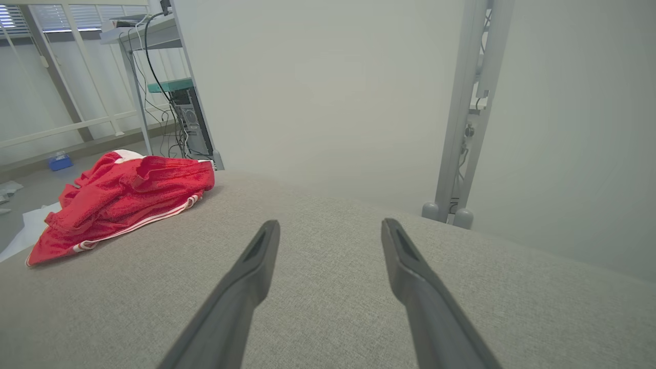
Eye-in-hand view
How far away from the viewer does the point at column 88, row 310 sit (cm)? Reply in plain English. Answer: In this image, the depth of the point at column 88, row 310 is roughly 25.2 cm.
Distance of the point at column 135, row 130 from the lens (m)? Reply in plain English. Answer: In this image, the depth of the point at column 135, row 130 is roughly 2.451 m.
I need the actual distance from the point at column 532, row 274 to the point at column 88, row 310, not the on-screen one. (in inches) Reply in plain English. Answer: Taking depth into account, the point at column 532, row 274 and the point at column 88, row 310 are 18.1 in apart.
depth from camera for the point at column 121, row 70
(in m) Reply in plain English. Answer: Looking through the camera, the point at column 121, row 70 is about 2.243 m away.
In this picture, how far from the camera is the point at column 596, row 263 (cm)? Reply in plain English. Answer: The point at column 596, row 263 sits 47.4 cm from the camera.
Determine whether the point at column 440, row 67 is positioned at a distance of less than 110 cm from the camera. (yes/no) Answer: yes
